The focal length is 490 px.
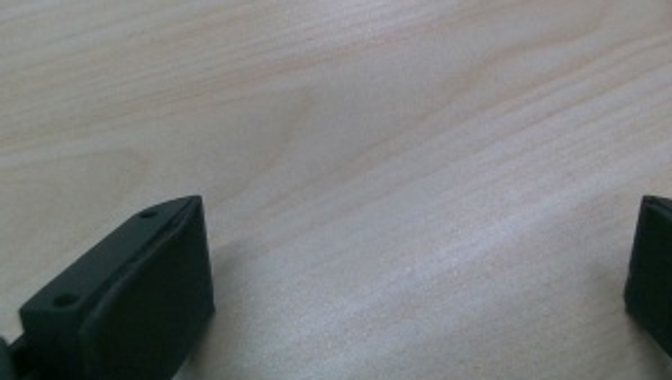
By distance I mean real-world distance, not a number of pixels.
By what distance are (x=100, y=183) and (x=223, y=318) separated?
46mm

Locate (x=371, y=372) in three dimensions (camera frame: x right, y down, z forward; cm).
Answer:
(0.7, 3.6, 9.5)

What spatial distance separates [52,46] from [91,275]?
0.10 meters

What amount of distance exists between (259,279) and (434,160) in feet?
0.16

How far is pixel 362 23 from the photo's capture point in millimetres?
137

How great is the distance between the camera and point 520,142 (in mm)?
116

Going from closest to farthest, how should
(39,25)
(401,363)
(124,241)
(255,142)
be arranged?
(124,241) < (401,363) < (255,142) < (39,25)

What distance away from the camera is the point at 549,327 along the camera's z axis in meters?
0.10

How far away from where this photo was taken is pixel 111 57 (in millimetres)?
137

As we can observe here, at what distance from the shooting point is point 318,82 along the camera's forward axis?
12.9 centimetres

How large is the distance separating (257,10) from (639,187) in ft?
0.36

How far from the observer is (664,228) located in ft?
0.25

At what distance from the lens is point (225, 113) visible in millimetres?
126

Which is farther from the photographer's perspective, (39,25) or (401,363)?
(39,25)

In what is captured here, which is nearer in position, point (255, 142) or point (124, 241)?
point (124, 241)

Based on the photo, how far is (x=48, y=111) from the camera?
12.9 cm

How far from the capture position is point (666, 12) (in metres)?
0.13

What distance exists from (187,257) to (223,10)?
0.09 meters

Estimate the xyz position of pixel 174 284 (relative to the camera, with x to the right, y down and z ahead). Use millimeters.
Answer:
(-25, 15, 77)

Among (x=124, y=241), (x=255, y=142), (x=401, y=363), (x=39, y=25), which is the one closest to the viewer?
(x=124, y=241)

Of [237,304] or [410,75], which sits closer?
[237,304]

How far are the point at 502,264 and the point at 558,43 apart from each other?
0.07 m

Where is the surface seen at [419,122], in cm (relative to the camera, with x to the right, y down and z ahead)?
(2.1, -1.7, 12.0)
